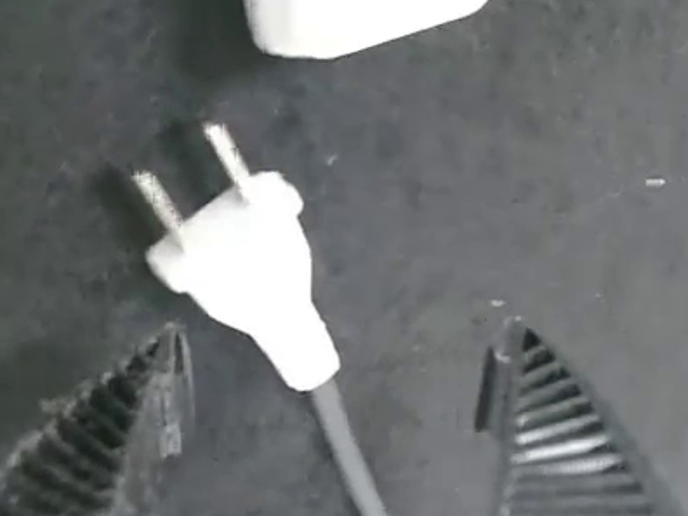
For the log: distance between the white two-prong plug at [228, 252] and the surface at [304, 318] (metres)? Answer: About 0.021 metres.
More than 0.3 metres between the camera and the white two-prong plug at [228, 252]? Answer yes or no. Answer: No.
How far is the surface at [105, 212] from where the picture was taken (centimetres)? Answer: About 12.4 centimetres.
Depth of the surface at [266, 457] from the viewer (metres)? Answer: About 0.161 metres.
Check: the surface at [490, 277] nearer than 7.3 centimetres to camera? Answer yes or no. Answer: No.
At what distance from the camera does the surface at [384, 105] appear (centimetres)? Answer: About 14.6 centimetres.
